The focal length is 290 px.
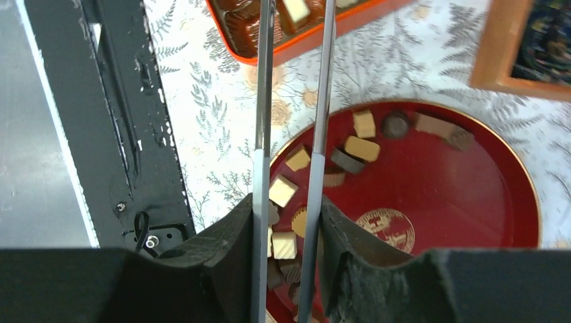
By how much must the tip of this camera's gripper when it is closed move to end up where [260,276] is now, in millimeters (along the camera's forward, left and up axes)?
(-32, 10, -27)

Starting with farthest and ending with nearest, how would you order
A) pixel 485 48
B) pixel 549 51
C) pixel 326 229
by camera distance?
pixel 485 48 → pixel 549 51 → pixel 326 229

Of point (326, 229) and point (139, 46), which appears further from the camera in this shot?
point (139, 46)

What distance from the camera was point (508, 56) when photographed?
9.34 inches

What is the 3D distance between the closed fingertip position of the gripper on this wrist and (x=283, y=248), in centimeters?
18.0

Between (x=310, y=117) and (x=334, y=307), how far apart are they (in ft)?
0.761

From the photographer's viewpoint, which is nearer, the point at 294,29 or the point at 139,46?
the point at 294,29

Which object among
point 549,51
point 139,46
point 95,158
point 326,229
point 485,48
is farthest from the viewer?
point 95,158

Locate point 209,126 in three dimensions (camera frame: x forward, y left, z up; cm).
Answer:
(31.1, 8.4, 4.1)

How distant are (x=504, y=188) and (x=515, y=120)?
0.071 meters

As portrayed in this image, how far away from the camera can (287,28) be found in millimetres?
256

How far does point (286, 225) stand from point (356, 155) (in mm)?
108

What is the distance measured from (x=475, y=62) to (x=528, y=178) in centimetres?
12.2

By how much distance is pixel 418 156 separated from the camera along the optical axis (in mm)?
301

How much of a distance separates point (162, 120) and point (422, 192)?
11.35 inches

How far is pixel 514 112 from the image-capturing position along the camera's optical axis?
291mm

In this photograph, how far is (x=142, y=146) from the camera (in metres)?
0.317

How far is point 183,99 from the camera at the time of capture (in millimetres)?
306

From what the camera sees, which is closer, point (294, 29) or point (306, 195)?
point (294, 29)

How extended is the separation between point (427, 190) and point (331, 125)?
0.125 m

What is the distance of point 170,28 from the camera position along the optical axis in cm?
29.2

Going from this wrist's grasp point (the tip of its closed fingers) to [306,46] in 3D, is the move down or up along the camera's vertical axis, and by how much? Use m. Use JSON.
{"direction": "up", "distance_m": 0.124}

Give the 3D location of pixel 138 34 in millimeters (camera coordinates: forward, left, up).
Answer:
(294, 153, 133)

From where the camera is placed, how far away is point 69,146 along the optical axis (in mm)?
319

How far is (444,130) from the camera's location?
0.277 m

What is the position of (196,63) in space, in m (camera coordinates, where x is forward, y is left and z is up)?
(0.298, 0.094, 0.104)

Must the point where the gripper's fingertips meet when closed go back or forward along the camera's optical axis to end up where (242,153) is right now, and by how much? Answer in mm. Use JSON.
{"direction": "forward", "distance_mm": 165}
